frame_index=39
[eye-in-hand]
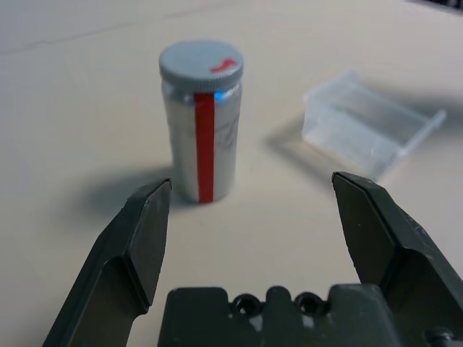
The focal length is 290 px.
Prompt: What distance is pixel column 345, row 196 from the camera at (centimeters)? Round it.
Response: 11

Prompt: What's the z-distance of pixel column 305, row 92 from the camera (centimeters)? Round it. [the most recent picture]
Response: 37

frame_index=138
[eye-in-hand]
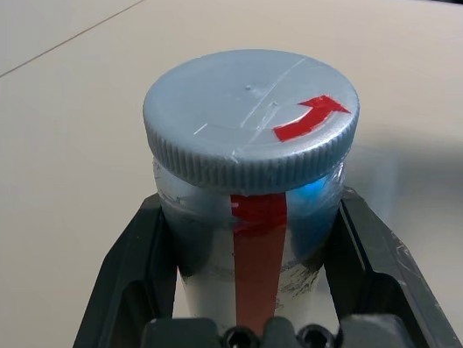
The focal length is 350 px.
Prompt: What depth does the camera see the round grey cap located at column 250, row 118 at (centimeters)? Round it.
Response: 8

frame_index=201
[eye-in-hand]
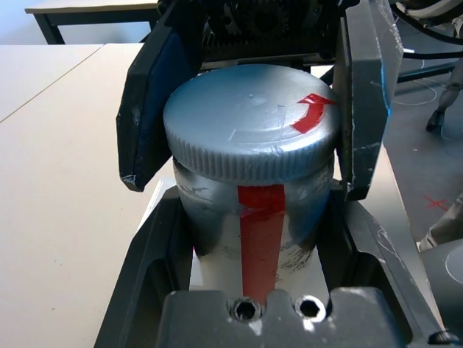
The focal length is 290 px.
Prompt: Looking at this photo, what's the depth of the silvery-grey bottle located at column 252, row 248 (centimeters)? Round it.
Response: 9

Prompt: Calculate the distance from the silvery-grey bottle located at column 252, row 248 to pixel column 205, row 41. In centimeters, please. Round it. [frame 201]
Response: 10

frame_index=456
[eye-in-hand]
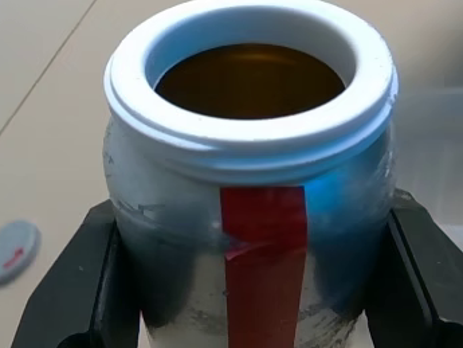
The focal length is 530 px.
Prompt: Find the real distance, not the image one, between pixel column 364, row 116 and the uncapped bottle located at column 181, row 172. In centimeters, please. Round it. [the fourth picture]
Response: 3

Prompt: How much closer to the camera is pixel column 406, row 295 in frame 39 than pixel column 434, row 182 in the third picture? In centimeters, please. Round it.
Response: 117

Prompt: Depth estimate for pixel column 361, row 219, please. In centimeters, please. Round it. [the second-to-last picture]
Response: 9

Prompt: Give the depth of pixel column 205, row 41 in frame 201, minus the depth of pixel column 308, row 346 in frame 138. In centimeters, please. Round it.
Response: 8

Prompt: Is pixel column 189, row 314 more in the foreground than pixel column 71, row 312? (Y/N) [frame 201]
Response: Y

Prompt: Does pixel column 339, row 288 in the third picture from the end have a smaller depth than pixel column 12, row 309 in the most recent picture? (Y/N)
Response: Y

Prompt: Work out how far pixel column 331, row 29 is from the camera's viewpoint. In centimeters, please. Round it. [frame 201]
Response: 12

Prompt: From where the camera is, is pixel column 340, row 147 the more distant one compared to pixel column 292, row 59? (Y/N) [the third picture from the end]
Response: N

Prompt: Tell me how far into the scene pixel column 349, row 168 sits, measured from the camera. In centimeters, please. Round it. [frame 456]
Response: 8

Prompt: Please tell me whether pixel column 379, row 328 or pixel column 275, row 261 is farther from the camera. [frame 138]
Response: pixel column 275, row 261

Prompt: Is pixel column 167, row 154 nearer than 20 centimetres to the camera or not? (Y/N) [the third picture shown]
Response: Y

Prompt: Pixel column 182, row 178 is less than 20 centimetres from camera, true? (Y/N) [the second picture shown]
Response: Y

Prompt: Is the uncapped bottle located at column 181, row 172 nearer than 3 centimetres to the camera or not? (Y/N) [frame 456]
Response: N

